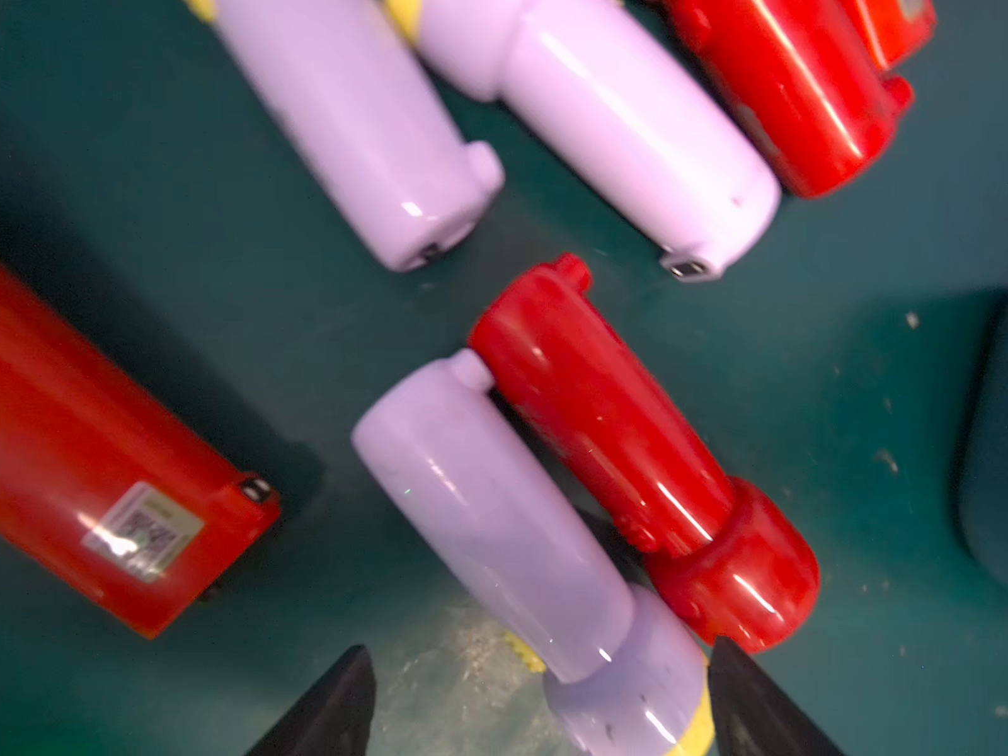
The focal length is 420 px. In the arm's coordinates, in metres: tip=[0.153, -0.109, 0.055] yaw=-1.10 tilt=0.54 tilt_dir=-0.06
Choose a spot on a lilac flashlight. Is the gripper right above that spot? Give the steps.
Lilac flashlight: at (496, 524)
Spot straight below the gripper: (525, 615)
Gap right in the picture ≈ -0.007 m
Gap up in the picture ≈ 0.022 m
Picture right, in the arm's axes = (cos(yaw), sin(yaw)) = (cos(-1.10), sin(-1.10)) = (0.454, -0.891)
Picture up, in the arm's axes = (-sin(yaw), cos(yaw)) = (0.891, 0.454)
Move = gap right * picture right + gap up * picture up = -0.007 * (0.454, -0.891) + 0.022 * (0.891, 0.454) = (0.016, 0.016) m
Target = tip + move = (0.153, -0.109) + (0.016, 0.016) = (0.169, -0.093) m
Distance to move = sqrt(0.016^2 + 0.016^2) = 0.023 m
Lined up (within 0.02 m)? 0.023 >= 0.02, so no
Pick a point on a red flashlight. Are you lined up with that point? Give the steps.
Red flashlight: at (622, 420)
Spot straight below the gripper: (525, 615)
Gap right in the picture ≈ 0.027 m
Gap up in the picture ≈ 0.045 m
Picture right, in the arm's axes = (cos(yaw), sin(yaw)) = (cos(-1.10), sin(-1.10)) = (0.454, -0.891)
Picture up, in the arm's axes = (-sin(yaw), cos(yaw)) = (0.891, 0.454)
Move = gap right * picture right + gap up * picture up = 0.027 * (0.454, -0.891) + 0.045 * (0.891, 0.454) = (0.052, -0.004) m
Target = tip + move = (0.153, -0.109) + (0.052, -0.004) = (0.205, -0.113) m
Distance to move = sqrt(0.052^2 + (-0.004)^2) = 0.052 m
Lined up (within 0.02 m)? 0.052 >= 0.02, so no
